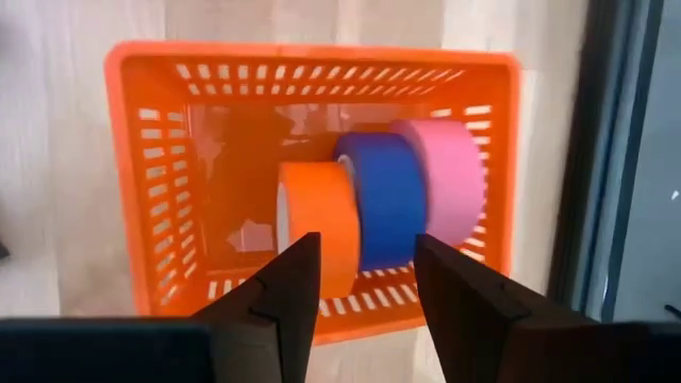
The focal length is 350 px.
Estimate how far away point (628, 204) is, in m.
0.226
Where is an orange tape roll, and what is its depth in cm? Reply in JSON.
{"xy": [315, 195], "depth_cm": 12.7}
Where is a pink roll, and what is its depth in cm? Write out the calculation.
Location: (438, 137)
Opposite edges: (430, 120), (468, 236)
Size in the image = sqrt((468 - 430)**2 + (236 - 120)**2) = 122 px
Real size ~ 5.1 cm
Depth = focal length * real size / size in the image = 350 * 5.1 / 122 = 14.6 cm
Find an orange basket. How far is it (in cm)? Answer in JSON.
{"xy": [228, 107], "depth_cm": 16.5}
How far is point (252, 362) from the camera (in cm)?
4.6
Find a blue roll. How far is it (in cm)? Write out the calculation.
Location: (377, 154)
Opposite edges: (371, 133), (401, 265)
Size in the image = sqrt((401 - 371)**2 + (265 - 133)**2) = 135 px
Real size ~ 5.5 cm
Depth = focal length * real size / size in the image = 350 * 5.5 / 135 = 14.3 cm
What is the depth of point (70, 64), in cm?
14.8
